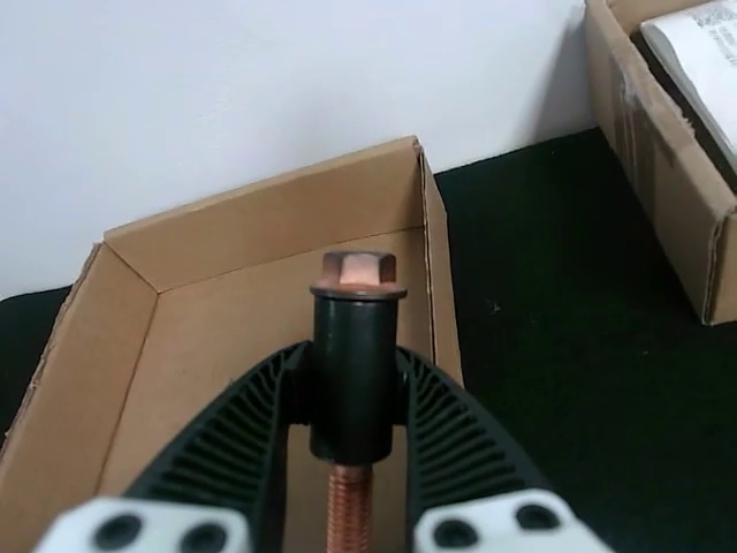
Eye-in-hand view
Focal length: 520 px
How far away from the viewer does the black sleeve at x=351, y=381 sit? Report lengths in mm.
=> about 116 millimetres
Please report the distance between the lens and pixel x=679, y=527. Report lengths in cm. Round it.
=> about 14 centimetres
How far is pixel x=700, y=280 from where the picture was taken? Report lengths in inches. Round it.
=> about 6 inches
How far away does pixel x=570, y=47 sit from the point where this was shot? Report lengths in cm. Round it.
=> about 21 centimetres
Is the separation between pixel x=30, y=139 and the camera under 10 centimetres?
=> nope
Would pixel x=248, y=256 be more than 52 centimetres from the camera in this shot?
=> nope
